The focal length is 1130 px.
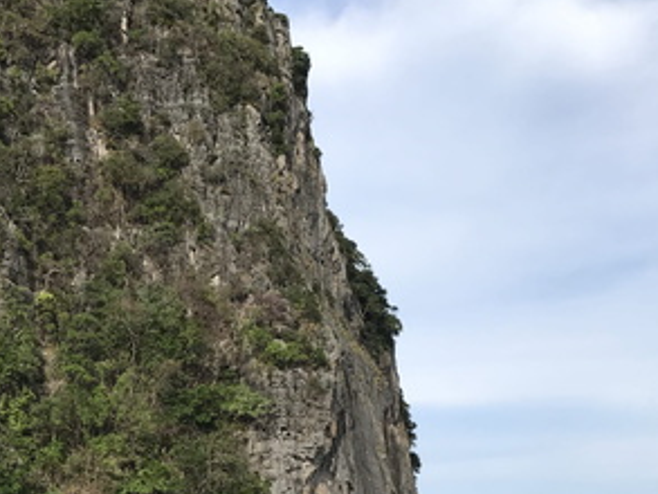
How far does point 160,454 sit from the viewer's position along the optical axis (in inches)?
1955

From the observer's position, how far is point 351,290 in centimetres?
7719

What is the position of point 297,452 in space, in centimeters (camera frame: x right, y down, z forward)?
(-144, 943, 5135)

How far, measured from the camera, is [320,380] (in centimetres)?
5321

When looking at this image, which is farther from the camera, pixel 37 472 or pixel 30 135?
pixel 30 135

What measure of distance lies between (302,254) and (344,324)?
22.0ft

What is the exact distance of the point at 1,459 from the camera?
44.2 m

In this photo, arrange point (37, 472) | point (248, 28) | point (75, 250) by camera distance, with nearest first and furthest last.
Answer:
point (37, 472) < point (75, 250) < point (248, 28)

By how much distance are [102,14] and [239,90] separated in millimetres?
8330

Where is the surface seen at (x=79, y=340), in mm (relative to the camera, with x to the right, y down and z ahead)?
(-11320, 4211, 50671)

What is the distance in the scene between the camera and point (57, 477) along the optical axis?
46.4 m

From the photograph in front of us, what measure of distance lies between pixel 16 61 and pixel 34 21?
9.63ft

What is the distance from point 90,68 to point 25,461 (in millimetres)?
23349

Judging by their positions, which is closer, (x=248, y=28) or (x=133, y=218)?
(x=133, y=218)

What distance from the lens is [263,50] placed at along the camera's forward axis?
65842 mm

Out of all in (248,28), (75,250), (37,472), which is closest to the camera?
(37,472)

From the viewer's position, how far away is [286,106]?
215ft

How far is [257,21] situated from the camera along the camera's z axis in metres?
68.8

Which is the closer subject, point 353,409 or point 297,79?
point 353,409

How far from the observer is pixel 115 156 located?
2292 inches

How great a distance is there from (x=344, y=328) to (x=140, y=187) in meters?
14.8

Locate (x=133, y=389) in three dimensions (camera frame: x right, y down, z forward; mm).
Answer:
(-8813, 6411, 50257)

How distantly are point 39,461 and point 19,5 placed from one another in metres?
25.9
